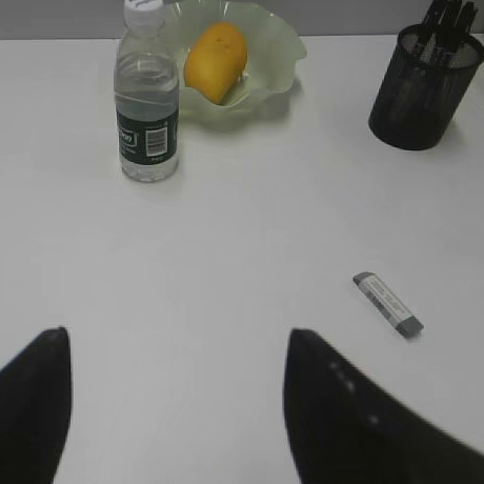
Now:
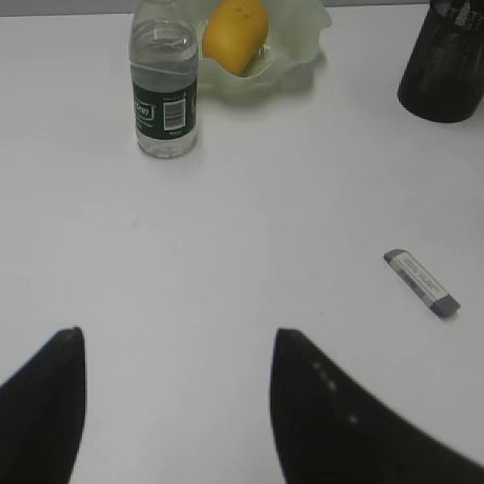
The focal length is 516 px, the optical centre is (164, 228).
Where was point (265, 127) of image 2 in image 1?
[244, 153]
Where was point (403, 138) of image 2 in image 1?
[373, 164]
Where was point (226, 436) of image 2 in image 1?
[203, 452]
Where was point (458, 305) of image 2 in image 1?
[421, 326]
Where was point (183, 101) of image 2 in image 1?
[165, 129]
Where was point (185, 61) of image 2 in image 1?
[167, 93]
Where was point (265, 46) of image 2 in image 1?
[244, 73]
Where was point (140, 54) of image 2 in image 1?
[124, 84]
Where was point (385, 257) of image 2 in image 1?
[354, 279]
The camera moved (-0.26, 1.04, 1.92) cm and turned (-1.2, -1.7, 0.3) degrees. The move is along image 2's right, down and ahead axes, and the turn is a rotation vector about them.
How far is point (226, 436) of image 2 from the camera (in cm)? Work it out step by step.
Same point in image 1: (203, 452)
Lens distortion: small
Corrected for the turn = (203, 452) rotated by (1.2, 1.7, -0.3) degrees = (219, 440)
Parallax in x = 219 - 226 = -7 px, too small to triangulate
Depth by eye ~ 33.2 cm
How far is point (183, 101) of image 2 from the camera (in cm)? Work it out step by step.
Same point in image 1: (165, 129)
Lens distortion: small
Corrected for the turn = (165, 129) rotated by (1.2, 1.7, -0.3) degrees = (180, 118)
Parallax in y = 118 - 101 = 17 px
Pixels from centre = 118 - 228 = -110 px
Depth = (focal length * move down - pixels from centre * move ahead) / parallax = (516 * 1.04 - (-110) * 1.92) / 17 = (536.64 - (-211.2)) / 17 = 747.84 / 17 = 44.0 cm
